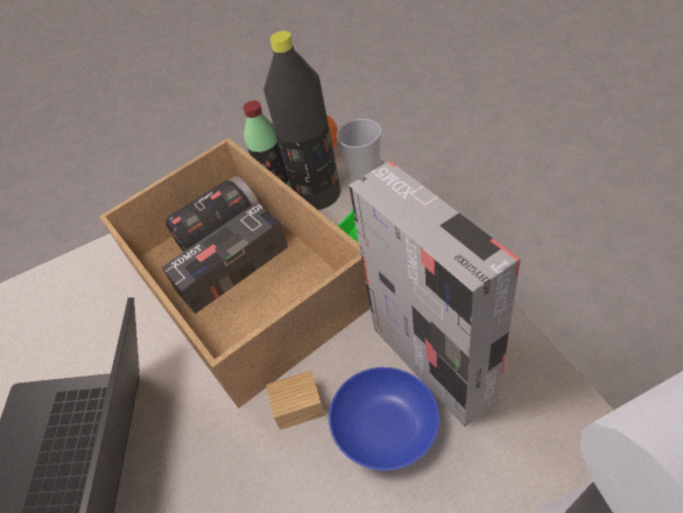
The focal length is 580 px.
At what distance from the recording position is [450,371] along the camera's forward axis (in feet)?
2.23

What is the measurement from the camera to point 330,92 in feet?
9.22

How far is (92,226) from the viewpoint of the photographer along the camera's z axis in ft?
8.02

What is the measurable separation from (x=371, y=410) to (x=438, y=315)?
21.9 centimetres

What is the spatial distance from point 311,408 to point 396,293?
7.80 inches

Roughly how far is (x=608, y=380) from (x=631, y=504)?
1.50 meters

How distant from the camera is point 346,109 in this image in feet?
8.88

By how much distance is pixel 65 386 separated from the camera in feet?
2.78

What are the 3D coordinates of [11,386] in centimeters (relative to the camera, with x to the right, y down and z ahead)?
(-52.6, 20.7, 87.6)

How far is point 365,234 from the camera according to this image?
2.206 ft

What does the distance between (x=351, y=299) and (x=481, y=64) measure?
2.25 metres

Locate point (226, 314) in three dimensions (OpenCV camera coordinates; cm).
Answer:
(-18.3, 9.2, 90.7)

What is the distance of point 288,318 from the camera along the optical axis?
75.7cm

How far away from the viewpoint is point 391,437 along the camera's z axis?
0.74 m

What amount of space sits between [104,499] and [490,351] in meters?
0.47

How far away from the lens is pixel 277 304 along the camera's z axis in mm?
905

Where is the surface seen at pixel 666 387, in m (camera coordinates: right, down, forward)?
(0.184, 0.075, 0.344)
